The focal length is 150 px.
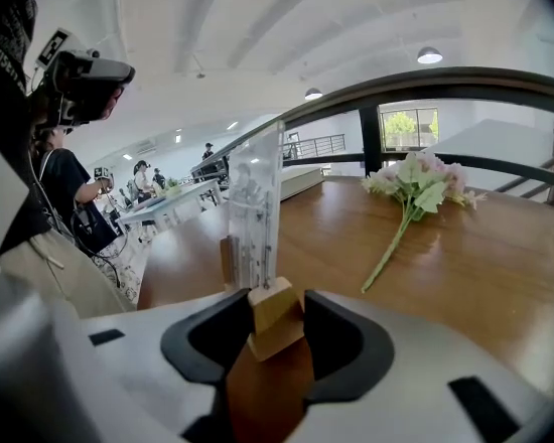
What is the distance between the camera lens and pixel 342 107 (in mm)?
402

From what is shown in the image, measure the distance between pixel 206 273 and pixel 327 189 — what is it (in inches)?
13.29

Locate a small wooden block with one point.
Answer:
(273, 315)

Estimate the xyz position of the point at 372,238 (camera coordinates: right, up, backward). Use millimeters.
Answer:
(122, -23, -176)

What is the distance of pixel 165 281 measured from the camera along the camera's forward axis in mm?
205

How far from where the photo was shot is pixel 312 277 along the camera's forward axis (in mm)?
152

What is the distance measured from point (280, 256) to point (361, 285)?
0.103 metres

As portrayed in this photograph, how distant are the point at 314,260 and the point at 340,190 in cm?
24.4

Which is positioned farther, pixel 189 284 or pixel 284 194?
pixel 284 194

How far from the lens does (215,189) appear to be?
58.67 inches

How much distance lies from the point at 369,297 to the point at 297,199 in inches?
11.43

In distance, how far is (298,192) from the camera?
0.416 meters

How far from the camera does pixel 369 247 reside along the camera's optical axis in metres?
0.164

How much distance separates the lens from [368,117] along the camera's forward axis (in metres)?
0.366

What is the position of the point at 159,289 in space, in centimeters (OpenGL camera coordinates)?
(-17.7, -10.4, -19.0)

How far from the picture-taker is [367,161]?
44.0cm

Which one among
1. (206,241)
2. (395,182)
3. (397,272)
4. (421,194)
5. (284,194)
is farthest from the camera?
(284,194)

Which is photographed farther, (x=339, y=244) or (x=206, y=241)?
(x=206, y=241)

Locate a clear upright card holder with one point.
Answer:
(254, 202)
